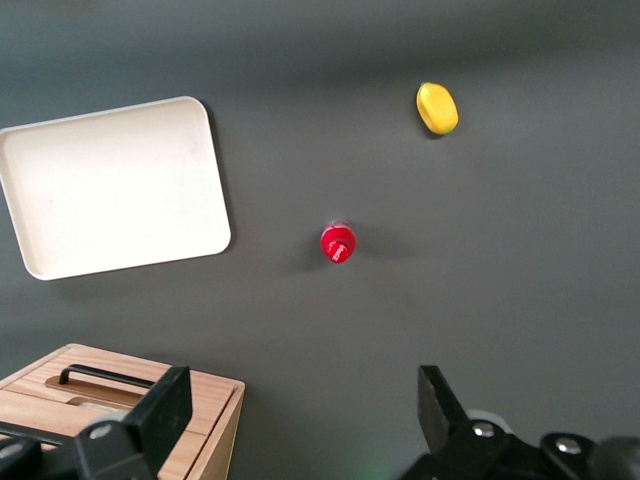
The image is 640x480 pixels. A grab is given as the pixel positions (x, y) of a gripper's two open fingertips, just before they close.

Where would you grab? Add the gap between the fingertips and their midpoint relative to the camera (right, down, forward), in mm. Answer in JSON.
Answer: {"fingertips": [[325, 268], [352, 223]], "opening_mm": 84, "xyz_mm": [23, 9, 609]}

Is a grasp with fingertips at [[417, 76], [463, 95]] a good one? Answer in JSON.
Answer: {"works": false, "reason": "slips"}

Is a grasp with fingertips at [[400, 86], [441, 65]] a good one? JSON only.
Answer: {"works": false, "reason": "misses"}

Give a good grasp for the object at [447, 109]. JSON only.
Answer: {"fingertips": [[414, 118], [454, 99]]}

